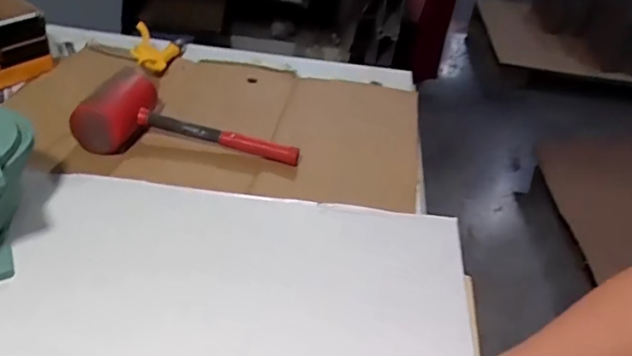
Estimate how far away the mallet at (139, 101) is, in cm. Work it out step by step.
Opposite edges: (72, 135), (299, 148)
True span: about 32.3 cm
Span in pixels = sqrt((299 - 72)^2 + (148 - 135)^2) = 227 px
Focal length: about 530 px
Depth = focal length * true span / span in pixels = 530 * 32.3 / 227 = 75.4 cm
